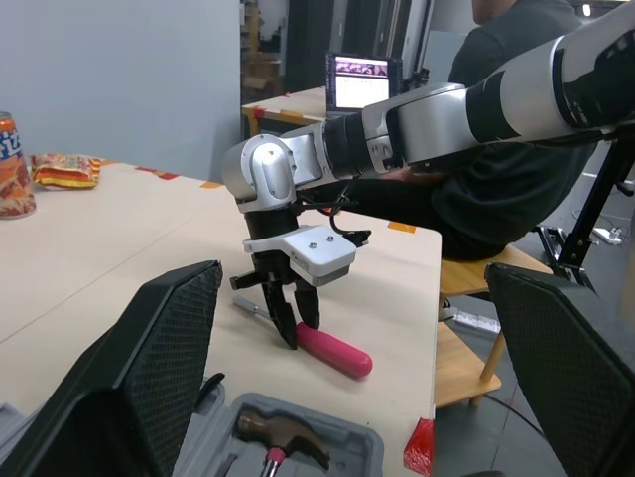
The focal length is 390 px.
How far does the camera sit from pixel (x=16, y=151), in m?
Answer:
0.529 m
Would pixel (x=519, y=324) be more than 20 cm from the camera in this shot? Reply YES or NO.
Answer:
NO
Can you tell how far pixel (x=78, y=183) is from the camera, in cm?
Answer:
68.2 cm
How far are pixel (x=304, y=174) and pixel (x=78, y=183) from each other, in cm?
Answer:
52.3 cm
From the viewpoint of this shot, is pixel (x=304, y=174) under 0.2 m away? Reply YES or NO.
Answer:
NO
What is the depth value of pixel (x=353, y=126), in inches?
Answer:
13.5 in
